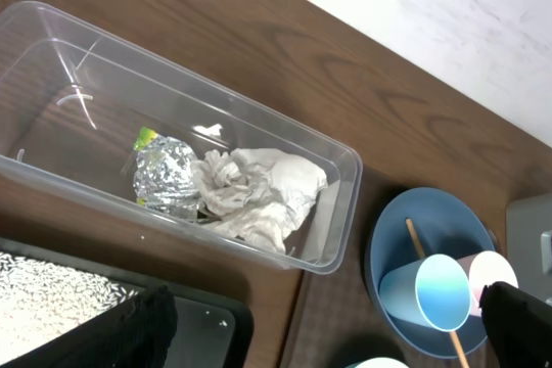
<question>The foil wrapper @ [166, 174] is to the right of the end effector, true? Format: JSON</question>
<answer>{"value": false}</answer>
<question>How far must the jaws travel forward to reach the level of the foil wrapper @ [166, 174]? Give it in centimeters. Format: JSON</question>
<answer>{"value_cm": 22.2}</answer>
